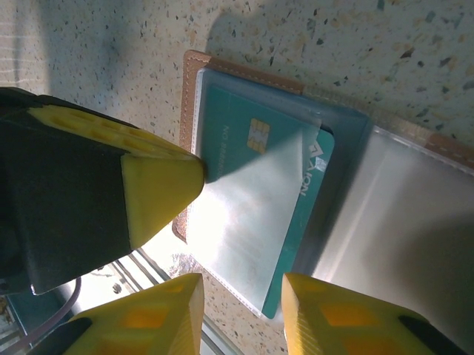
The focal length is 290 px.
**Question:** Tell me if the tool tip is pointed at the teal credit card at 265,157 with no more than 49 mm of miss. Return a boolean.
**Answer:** True

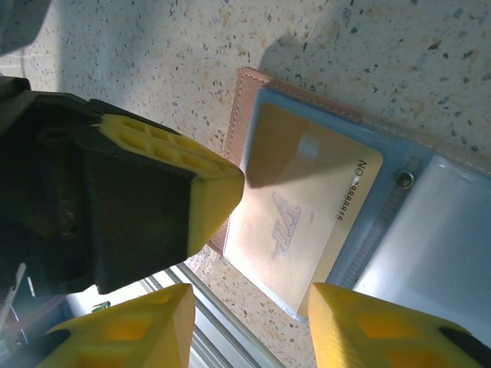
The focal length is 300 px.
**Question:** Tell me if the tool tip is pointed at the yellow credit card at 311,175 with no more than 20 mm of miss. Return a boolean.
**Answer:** False

